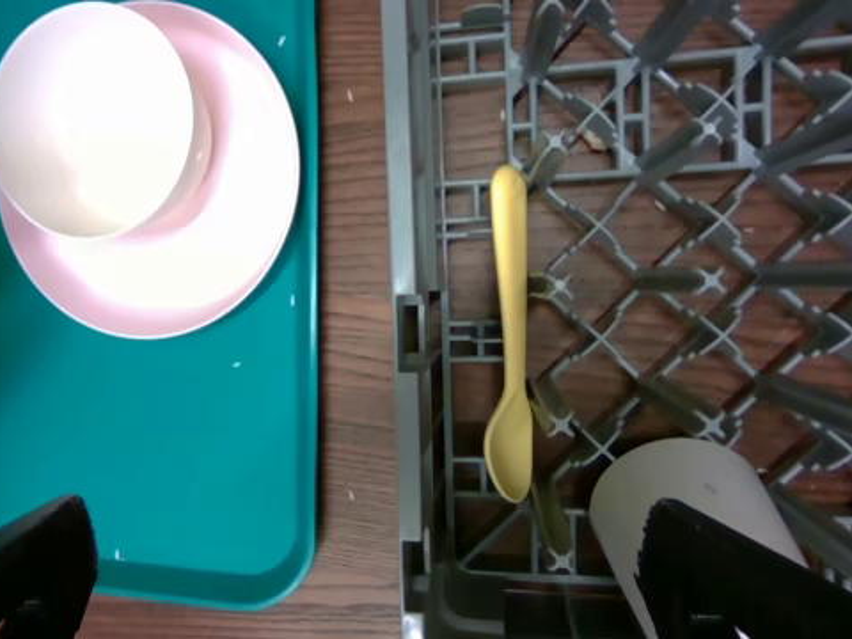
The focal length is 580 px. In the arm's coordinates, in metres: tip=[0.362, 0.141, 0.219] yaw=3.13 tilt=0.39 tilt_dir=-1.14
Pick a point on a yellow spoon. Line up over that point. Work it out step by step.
Yellow spoon: at (510, 423)
Going straight down, the gripper lands at: (424, 384)
Gap right in the image: about 0.035 m
Gap up in the image: about -0.026 m
Image right, in the arm's axes = (cos(yaw), sin(yaw)) = (cos(3.13), sin(3.13)) = (-1.000, 0.012)
Image up, in the arm's axes = (-sin(yaw), cos(yaw)) = (-0.012, -1.000)
Move = gap right * image right + gap up * image up = 0.035 * (-1.000, 0.012) + (-0.026) * (-0.012, -1.000) = (-0.035, 0.026) m
New position = tip + move = (0.362, 0.141) + (-0.035, 0.026) = (0.327, 0.167) m
Length of the move = sqrt((-0.035)^2 + 0.026^2) = 0.044 m
Lined up already (within 0.02 m)? 0.044 >= 0.02, so no
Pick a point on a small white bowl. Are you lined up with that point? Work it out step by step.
Small white bowl: at (96, 125)
Going straight down, the gripper lands at: (424, 384)
Gap right in the image: about -0.203 m
Gap up in the image: about 0.129 m
Image right, in the arm's axes = (cos(yaw), sin(yaw)) = (cos(3.13), sin(3.13)) = (-1.000, 0.012)
Image up, in the arm's axes = (-sin(yaw), cos(yaw)) = (-0.012, -1.000)
Move = gap right * image right + gap up * image up = -0.203 * (-1.000, 0.012) + 0.129 * (-0.012, -1.000) = (0.201, -0.131) m
New position = tip + move = (0.362, 0.141) + (0.201, -0.131) = (0.563, 0.010) m
Length of the move = sqrt(0.201^2 + (-0.131)^2) = 0.240 m
Lined up (within 0.02 m)? 0.240 >= 0.02, so no
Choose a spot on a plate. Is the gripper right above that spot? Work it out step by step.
Plate: at (151, 283)
Going straight down, the gripper lands at: (424, 384)
Gap right in the image: about -0.169 m
Gap up in the image: about 0.035 m
Image right, in the arm's axes = (cos(yaw), sin(yaw)) = (cos(3.13), sin(3.13)) = (-1.000, 0.012)
Image up, in the arm's axes = (-sin(yaw), cos(yaw)) = (-0.012, -1.000)
Move = gap right * image right + gap up * image up = -0.169 * (-1.000, 0.012) + 0.035 * (-0.012, -1.000) = (0.169, -0.037) m
New position = tip + move = (0.362, 0.141) + (0.169, -0.037) = (0.531, 0.104) m
Length of the move = sqrt(0.169^2 + (-0.037)^2) = 0.173 m
Lined up (within 0.02 m)? 0.173 >= 0.02, so no
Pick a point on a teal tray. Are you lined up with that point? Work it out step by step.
Teal tray: at (34, 409)
Going straight down, the gripper lands at: (424, 384)
Gap right in the image: about -0.256 m
Gap up in the image: about -0.046 m
Image right, in the arm's axes = (cos(yaw), sin(yaw)) = (cos(3.13), sin(3.13)) = (-1.000, 0.012)
Image up, in the arm's axes = (-sin(yaw), cos(yaw)) = (-0.012, -1.000)
Move = gap right * image right + gap up * image up = -0.256 * (-1.000, 0.012) + (-0.046) * (-0.012, -1.000) = (0.257, 0.043) m
New position = tip + move = (0.362, 0.141) + (0.257, 0.043) = (0.619, 0.184) m
Length of the move = sqrt(0.257^2 + 0.043^2) = 0.261 m
Lined up (within 0.02 m)? 0.261 >= 0.02, so no
